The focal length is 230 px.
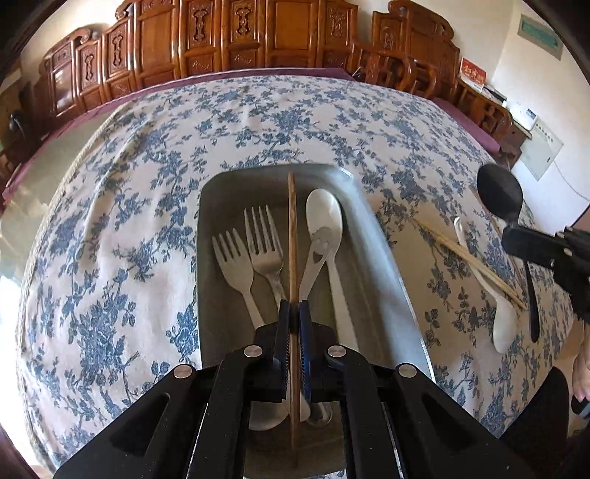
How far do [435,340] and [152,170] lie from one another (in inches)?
14.62

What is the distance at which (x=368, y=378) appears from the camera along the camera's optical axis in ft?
0.208

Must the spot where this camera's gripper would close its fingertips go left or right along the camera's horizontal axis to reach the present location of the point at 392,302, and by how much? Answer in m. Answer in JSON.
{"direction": "right", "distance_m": 0.066}

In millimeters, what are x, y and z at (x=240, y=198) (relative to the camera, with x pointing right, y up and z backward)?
(-45, 44, -183)

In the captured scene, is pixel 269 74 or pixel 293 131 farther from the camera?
pixel 269 74

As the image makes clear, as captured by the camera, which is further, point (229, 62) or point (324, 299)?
point (229, 62)

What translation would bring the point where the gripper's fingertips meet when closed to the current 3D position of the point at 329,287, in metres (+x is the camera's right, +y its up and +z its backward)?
(0.028, 0.005, -0.049)

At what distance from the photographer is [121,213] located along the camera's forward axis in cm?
20.3

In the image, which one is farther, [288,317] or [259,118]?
[259,118]

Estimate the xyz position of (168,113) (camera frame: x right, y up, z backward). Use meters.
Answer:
(-0.247, 0.268, -0.333)

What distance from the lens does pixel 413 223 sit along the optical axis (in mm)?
230

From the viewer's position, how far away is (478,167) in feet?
1.135

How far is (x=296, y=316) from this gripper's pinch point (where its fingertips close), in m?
0.015

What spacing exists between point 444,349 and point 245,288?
183mm

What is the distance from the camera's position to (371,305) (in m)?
0.170

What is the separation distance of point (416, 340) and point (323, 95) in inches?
19.22

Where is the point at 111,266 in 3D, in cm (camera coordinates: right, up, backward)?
(-17.9, -1.6, -16.9)

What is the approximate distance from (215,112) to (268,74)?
70.6 centimetres

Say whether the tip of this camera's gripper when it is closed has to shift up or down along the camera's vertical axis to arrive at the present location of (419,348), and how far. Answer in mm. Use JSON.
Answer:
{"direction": "down", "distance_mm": 23}

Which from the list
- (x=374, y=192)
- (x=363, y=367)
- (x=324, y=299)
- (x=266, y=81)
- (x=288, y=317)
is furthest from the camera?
(x=266, y=81)

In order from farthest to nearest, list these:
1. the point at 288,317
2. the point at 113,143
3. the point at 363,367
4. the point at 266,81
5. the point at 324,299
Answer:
the point at 266,81 → the point at 113,143 → the point at 324,299 → the point at 288,317 → the point at 363,367

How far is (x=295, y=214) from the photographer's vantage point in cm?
15.7

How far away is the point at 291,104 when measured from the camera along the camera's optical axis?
1.186 ft

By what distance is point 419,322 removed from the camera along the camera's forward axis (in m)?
0.171

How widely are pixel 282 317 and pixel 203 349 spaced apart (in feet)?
0.157

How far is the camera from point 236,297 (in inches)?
6.71

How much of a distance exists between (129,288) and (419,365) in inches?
9.14
